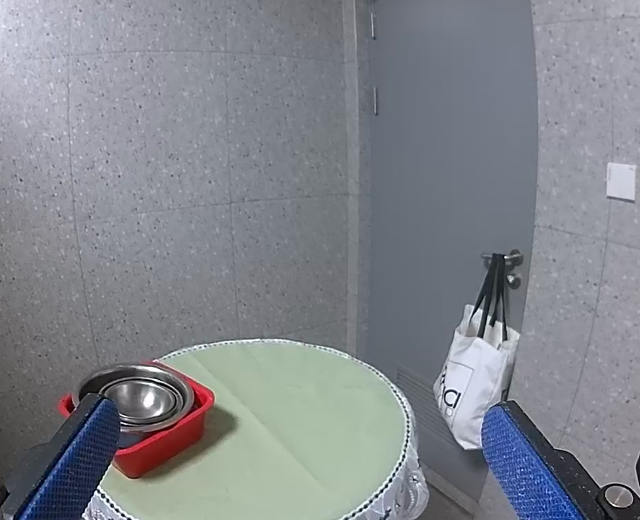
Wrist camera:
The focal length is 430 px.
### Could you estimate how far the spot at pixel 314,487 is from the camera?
Roughly 0.61 m.

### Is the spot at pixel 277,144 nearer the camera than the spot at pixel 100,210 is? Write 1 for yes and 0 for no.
0

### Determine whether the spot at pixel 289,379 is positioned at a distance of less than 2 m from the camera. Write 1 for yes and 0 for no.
1

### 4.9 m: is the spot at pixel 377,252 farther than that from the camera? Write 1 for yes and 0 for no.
0

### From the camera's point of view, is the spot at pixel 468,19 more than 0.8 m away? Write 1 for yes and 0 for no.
1

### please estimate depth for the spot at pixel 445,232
Roughly 1.75 m.

